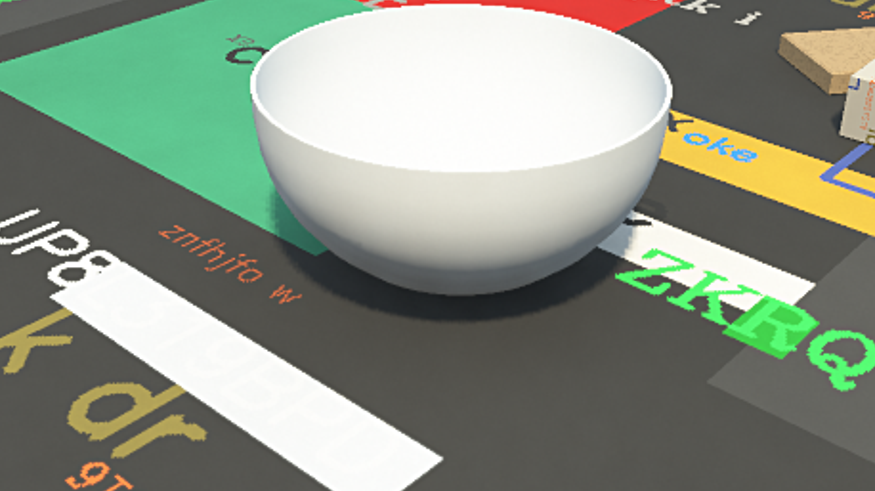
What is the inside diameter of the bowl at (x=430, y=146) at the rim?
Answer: 10.4 centimetres
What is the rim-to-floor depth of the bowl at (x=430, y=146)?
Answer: 4.9 centimetres
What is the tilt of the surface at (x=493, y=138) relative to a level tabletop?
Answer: 48°
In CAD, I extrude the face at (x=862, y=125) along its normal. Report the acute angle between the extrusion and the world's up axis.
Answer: 90°
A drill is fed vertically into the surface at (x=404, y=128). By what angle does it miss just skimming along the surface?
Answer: 37°
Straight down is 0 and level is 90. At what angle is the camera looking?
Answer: 59°
